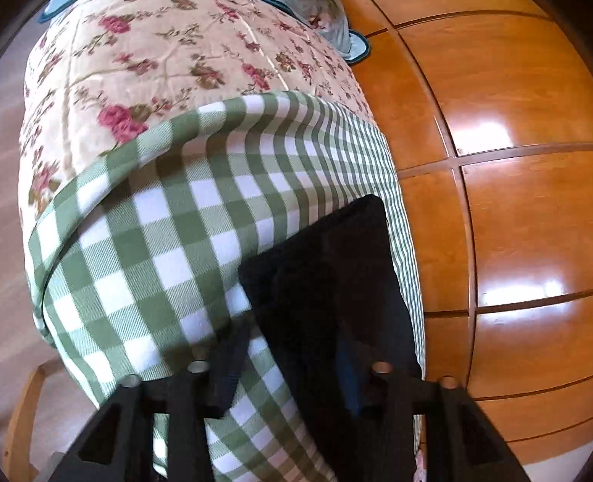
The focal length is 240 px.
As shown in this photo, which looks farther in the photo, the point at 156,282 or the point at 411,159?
the point at 411,159

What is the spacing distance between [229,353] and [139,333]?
0.044 meters

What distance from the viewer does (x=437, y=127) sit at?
43.9cm

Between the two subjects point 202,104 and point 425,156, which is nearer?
point 202,104

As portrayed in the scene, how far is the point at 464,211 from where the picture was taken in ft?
1.503

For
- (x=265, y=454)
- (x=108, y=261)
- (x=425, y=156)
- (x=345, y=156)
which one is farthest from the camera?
(x=425, y=156)

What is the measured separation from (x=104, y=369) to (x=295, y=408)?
134 millimetres

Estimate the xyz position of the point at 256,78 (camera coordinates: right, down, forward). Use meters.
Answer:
(-0.034, -0.147, 0.171)

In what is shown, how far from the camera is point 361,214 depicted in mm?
226

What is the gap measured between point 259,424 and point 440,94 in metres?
0.665

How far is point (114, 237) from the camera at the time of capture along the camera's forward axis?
80 mm

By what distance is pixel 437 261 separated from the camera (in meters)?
0.526

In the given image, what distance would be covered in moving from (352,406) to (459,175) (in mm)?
567

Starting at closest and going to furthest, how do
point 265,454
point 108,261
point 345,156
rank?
point 108,261, point 265,454, point 345,156

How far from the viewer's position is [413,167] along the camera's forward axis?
504 millimetres

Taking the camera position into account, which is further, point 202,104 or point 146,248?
point 202,104

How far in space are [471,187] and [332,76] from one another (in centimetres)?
39.4

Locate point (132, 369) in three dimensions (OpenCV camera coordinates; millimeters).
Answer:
(-74, 57, 75)

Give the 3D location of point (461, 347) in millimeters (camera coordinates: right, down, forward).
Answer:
(499, 306, 520)

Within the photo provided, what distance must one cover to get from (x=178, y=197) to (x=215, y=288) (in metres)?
0.050

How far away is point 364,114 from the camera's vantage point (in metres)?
0.411

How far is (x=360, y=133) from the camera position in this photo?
0.360m

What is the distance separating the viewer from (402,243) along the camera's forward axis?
0.450 meters
